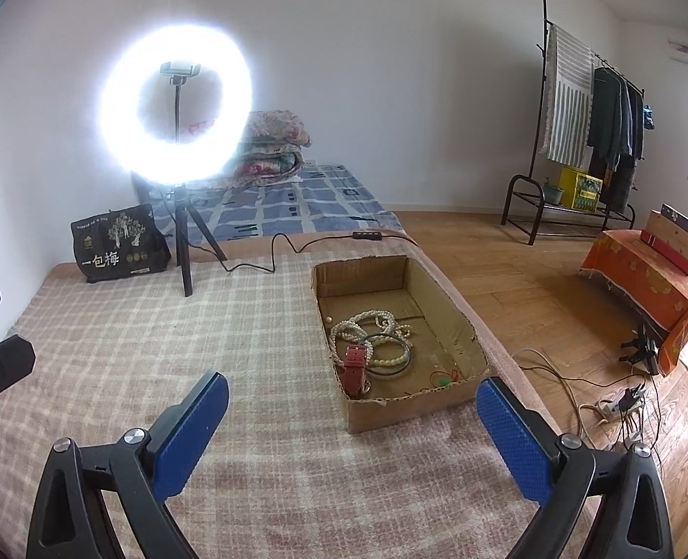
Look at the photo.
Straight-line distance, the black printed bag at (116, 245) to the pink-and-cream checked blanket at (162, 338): 0.29 m.
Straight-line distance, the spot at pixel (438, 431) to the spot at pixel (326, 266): 0.29 m.
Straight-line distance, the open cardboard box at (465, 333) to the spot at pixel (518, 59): 2.21 m.
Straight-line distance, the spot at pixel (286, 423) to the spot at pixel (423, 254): 0.50 m.
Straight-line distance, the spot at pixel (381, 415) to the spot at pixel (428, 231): 1.50 m.
